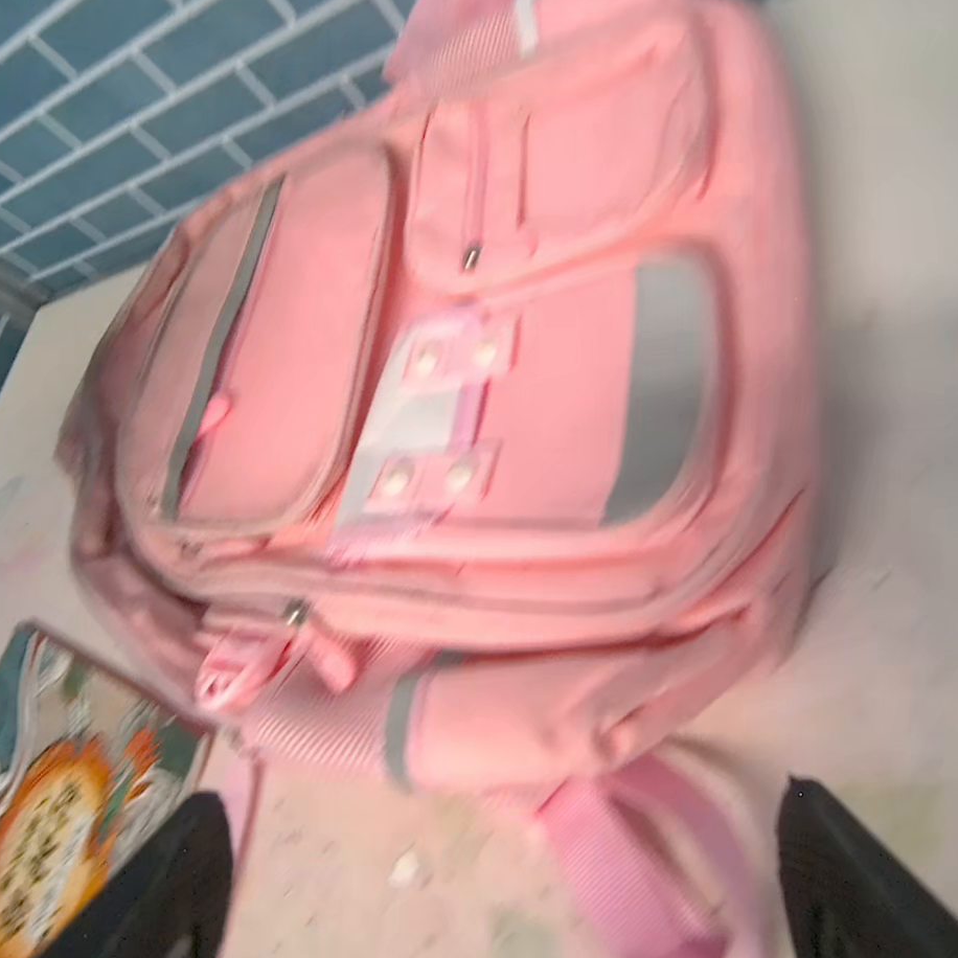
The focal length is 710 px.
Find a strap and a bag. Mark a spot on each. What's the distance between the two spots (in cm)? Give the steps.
Strap: pixel (696, 957), depth ~ 21.2 cm
Bag: pixel (437, 452), depth ~ 29.7 cm
Difference across the image ~ 16.1 cm
Depth difference = 29.7 - 21.2 = 8.5 cm
Distance = sqrt(difference across the image**2 + depth difference**2) = sqrt(16.1**2 + 8.5**2) = 18.2 cm
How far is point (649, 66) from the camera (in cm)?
33.8
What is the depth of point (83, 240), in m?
0.703
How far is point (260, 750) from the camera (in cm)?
27.0
